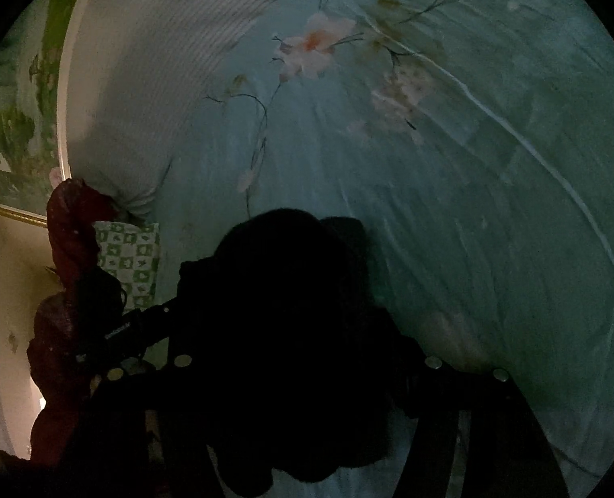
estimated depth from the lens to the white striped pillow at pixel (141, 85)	30.6 cm
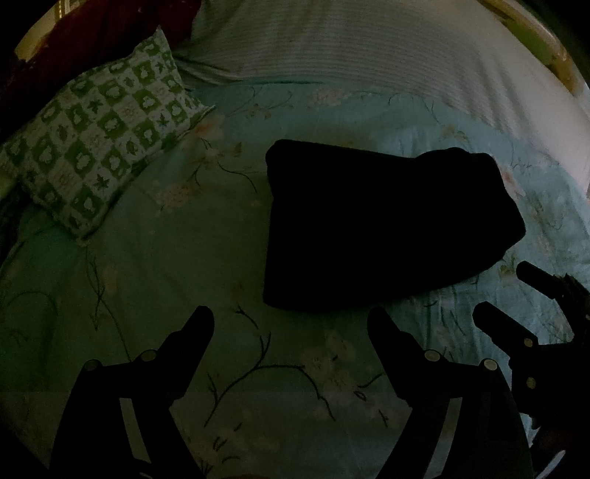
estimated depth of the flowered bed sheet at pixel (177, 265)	19.6 cm
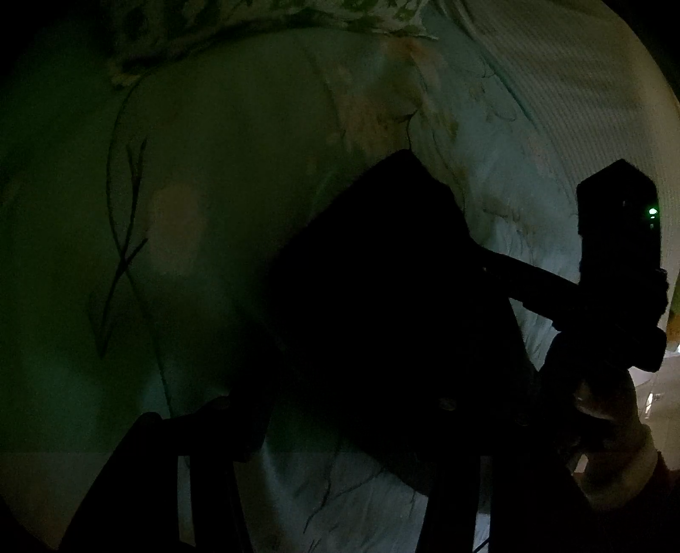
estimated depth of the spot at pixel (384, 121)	15.7 cm
